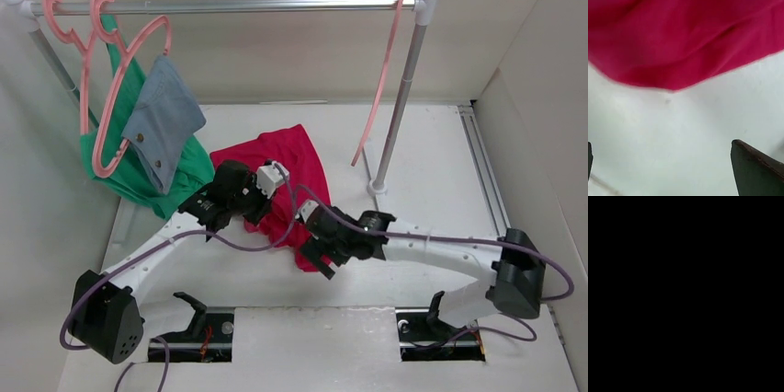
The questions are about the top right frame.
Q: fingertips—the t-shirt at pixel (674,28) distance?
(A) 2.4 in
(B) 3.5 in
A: B
